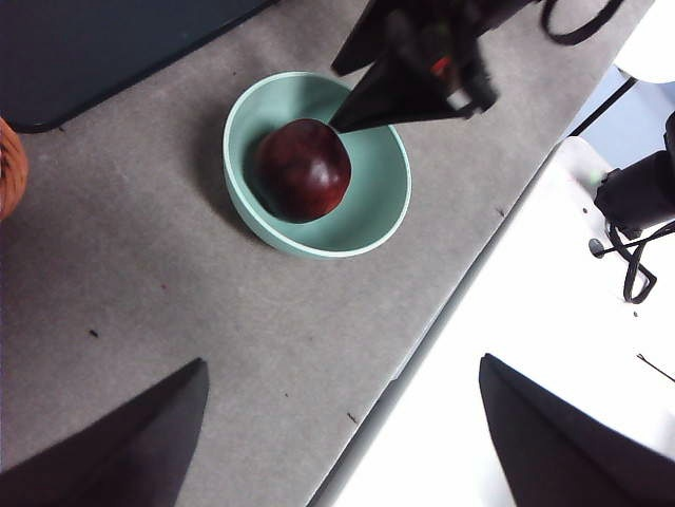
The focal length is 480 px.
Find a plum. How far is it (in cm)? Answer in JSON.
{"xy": [303, 170], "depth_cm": 28.0}
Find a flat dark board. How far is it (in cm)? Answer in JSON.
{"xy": [85, 54], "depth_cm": 29.6}
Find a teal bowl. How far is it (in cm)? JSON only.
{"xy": [374, 202], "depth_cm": 32.7}
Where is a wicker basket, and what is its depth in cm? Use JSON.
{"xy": [5, 170], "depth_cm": 20.6}
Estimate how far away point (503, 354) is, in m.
0.374
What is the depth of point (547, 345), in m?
0.396
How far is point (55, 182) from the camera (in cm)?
27.2
